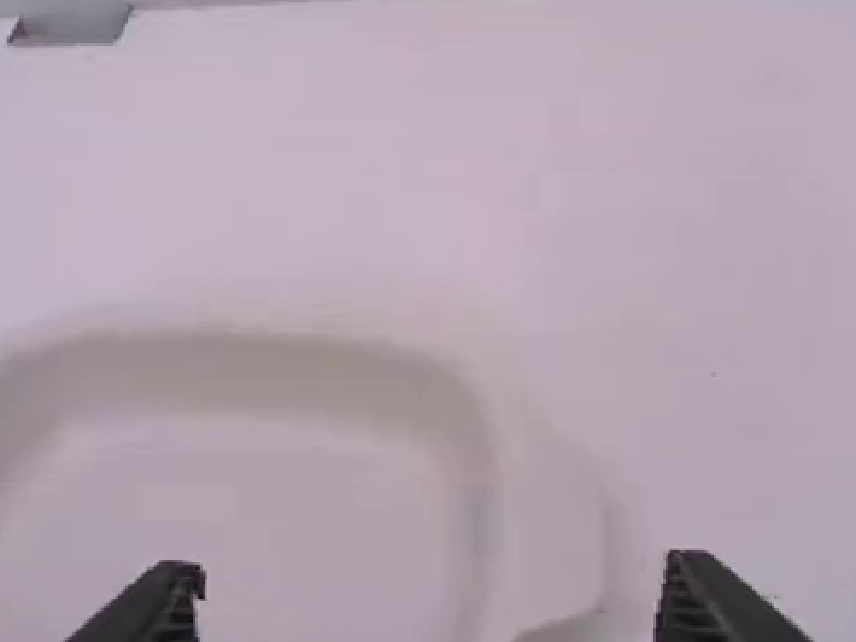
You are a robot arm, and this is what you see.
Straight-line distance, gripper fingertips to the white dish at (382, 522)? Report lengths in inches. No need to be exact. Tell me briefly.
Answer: 8 in in a straight line.
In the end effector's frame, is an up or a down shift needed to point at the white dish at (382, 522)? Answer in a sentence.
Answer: Move down.
